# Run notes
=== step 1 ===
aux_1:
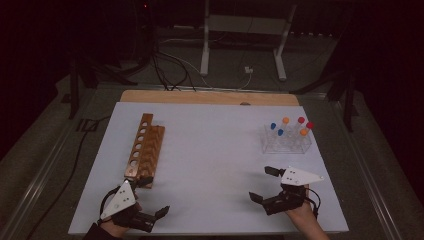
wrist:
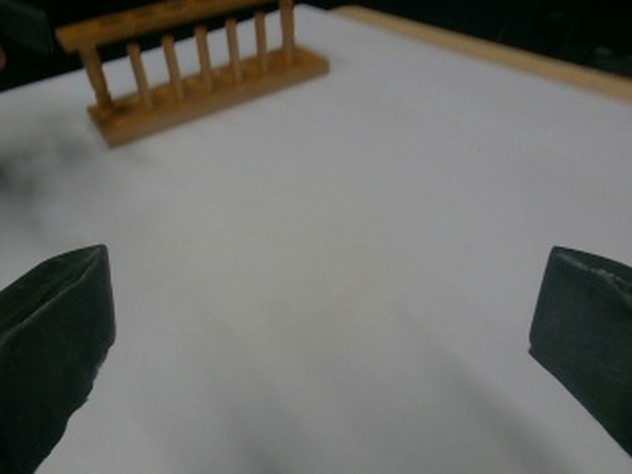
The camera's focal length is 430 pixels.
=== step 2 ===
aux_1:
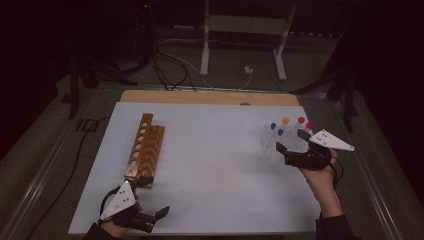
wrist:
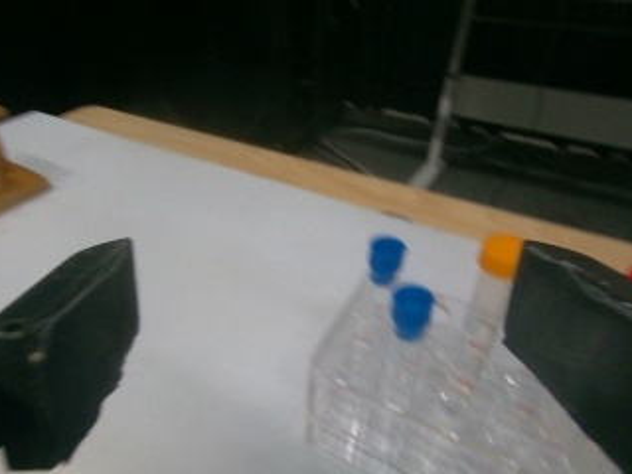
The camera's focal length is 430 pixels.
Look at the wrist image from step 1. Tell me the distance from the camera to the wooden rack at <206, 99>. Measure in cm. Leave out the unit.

39.0

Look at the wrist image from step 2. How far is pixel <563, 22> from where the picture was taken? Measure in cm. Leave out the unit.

141.0

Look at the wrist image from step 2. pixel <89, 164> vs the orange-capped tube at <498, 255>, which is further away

pixel <89, 164>

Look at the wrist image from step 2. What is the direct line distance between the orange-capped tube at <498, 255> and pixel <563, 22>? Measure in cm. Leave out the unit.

156.2

